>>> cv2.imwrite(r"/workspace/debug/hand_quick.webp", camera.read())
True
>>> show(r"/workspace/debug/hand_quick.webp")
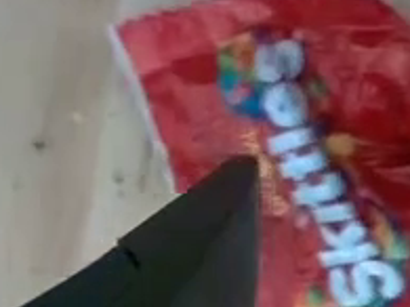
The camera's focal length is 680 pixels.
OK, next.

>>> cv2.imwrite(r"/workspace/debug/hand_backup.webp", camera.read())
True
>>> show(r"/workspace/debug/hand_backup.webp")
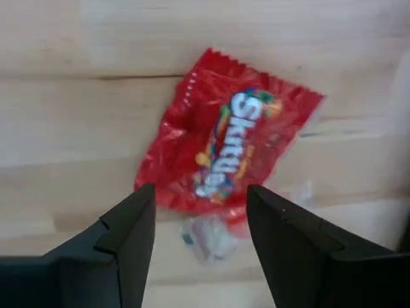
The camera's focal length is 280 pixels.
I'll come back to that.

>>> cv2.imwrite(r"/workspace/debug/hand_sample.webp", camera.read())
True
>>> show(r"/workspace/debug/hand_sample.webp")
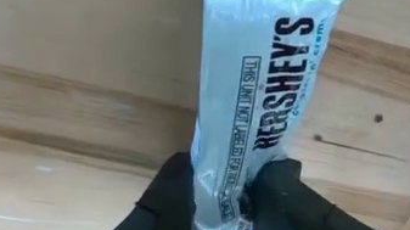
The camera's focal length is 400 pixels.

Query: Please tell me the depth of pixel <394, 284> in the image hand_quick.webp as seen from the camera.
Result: ~0.135 meters
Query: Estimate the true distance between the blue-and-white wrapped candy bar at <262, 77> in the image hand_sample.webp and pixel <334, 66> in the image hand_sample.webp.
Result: ~0.016 meters
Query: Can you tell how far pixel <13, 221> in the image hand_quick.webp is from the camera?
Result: ~0.163 meters
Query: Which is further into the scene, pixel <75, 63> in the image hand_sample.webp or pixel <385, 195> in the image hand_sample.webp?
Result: Pixel <385, 195> in the image hand_sample.webp
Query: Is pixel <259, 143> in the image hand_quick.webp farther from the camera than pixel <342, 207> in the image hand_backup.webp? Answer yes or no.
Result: No
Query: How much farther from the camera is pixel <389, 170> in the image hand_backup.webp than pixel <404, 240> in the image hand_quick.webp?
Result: 0.033 meters
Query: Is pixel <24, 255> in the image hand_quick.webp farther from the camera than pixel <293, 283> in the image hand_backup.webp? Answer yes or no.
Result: Yes
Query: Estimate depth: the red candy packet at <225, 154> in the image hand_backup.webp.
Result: ~0.136 meters
